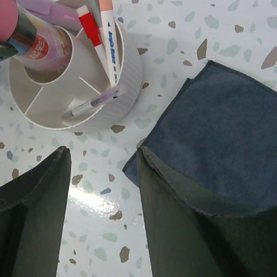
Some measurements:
<question>Looking down from my wrist, is the white organiser at x=117, y=102 off to my left? True or false?</question>
<answer>false</answer>
<question>Give the along-axis distance from the fingertip plane to the white organiser at x=117, y=102.</question>
<answer>114 mm</answer>
